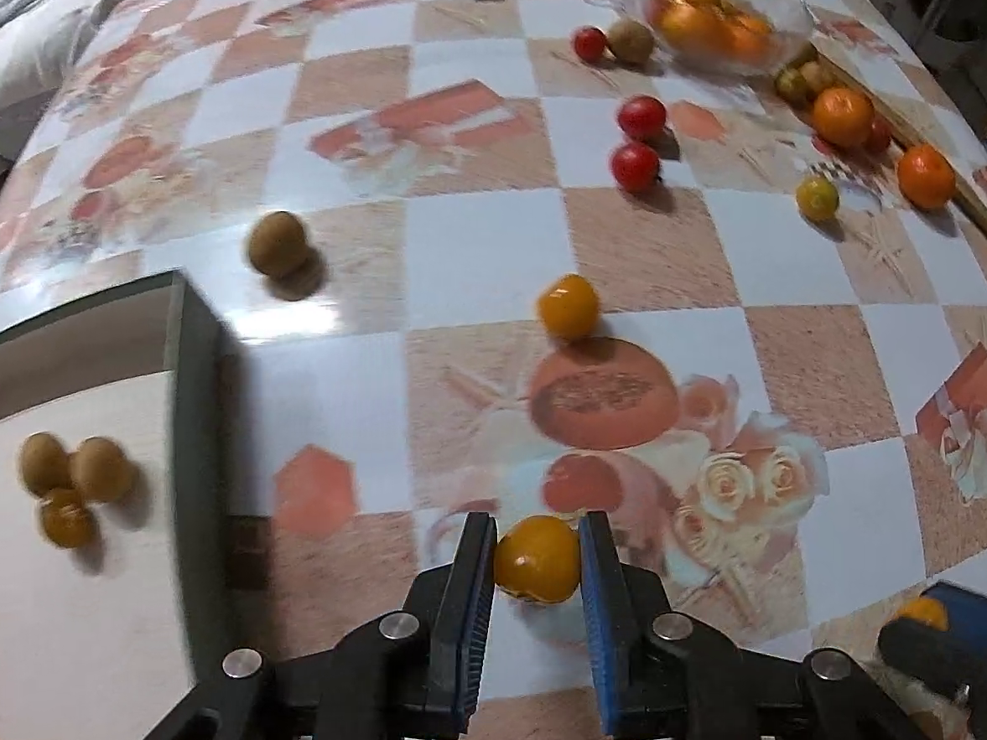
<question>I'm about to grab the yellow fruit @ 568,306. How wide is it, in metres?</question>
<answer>0.021</answer>
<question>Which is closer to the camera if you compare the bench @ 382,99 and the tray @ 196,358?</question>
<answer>tray</answer>
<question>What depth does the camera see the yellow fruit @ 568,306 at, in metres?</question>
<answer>0.171</answer>
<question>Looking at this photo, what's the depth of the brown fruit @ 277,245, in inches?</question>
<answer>6.7</answer>
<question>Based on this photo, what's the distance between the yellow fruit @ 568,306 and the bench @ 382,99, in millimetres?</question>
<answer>160</answer>
